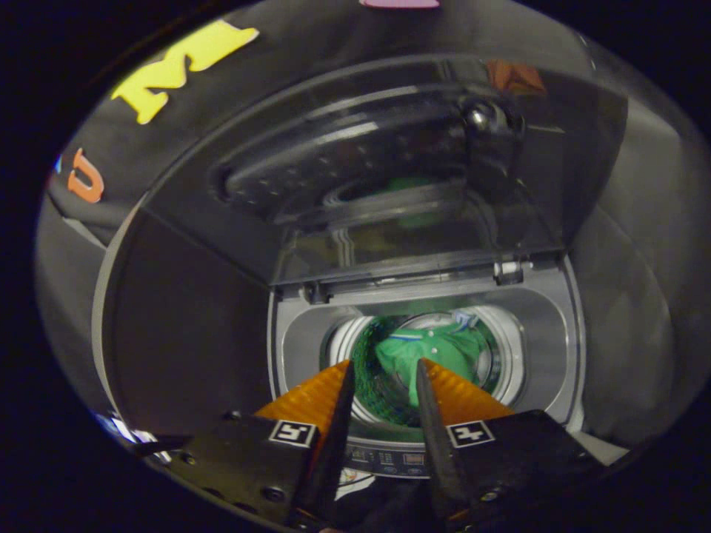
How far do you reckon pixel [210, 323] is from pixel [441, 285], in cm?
about 28.1 centimetres
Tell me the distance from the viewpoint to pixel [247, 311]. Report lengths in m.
about 0.322 metres
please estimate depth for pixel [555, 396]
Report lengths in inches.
about 5.5 inches
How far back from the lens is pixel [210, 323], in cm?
about 26.0 centimetres
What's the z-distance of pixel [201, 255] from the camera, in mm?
about 265 millimetres
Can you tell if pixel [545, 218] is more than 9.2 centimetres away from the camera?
yes
